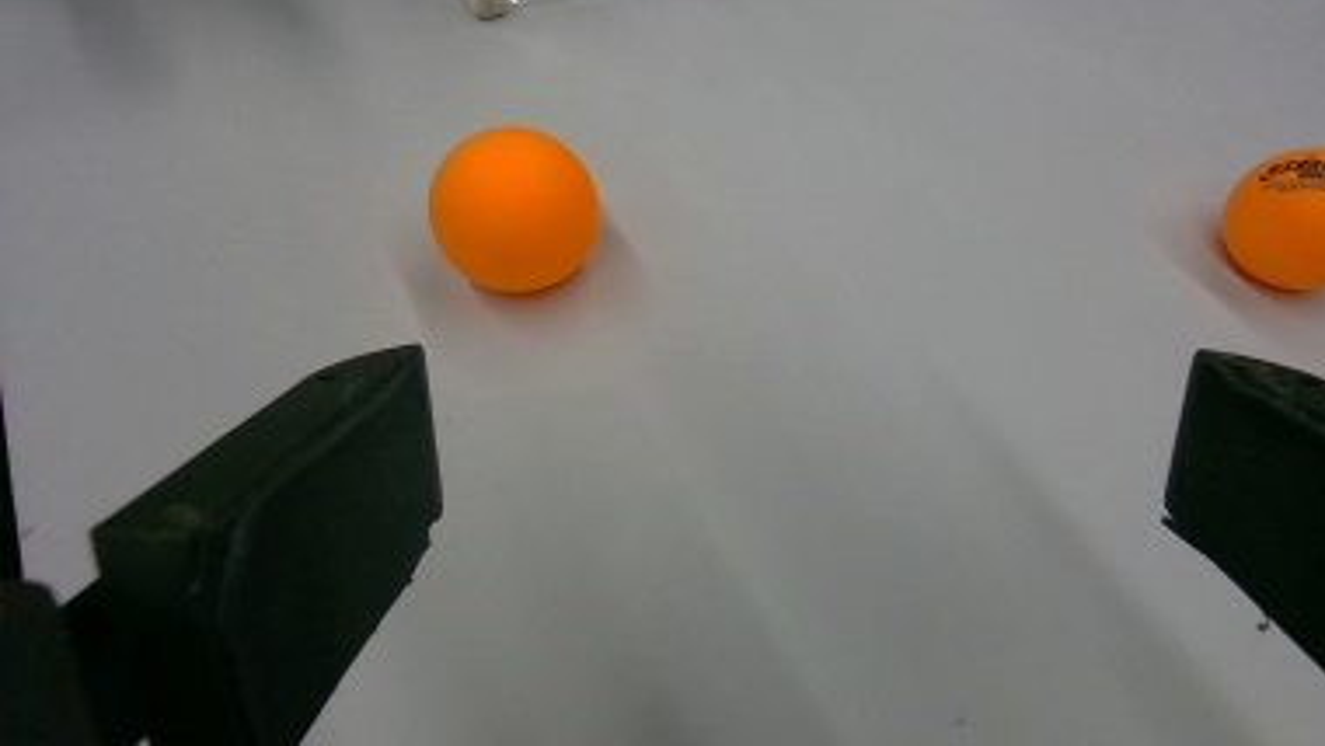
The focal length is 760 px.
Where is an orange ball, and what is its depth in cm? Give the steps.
Position in the image: (514, 203)
Edge pixels: (430, 209), (597, 209)
Apparent span = 597 - 430 = 167 px
Physical span ≈ 3.8 cm
Depth = focal length * physical span / apparent span = 760 * 3.8 / 167 = 17.3 cm
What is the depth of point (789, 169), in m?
0.231
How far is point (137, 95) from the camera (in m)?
0.219
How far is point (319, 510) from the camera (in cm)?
6.4
